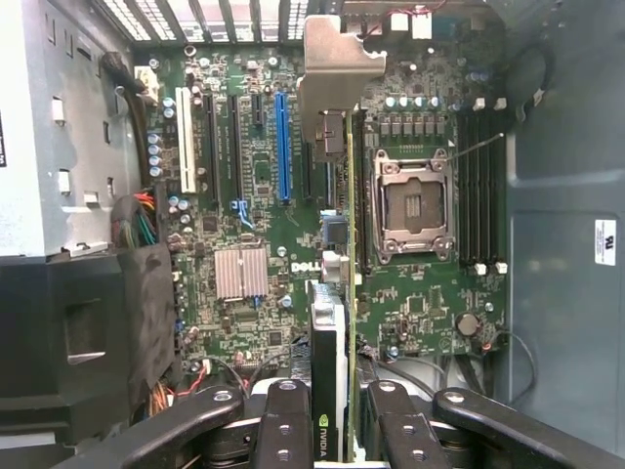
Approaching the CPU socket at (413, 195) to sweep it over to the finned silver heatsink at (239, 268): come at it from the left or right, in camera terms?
Right.
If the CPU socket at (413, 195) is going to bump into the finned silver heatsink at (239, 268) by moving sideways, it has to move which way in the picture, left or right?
Left.
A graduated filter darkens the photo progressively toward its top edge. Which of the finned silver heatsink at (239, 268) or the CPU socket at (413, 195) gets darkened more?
The CPU socket.
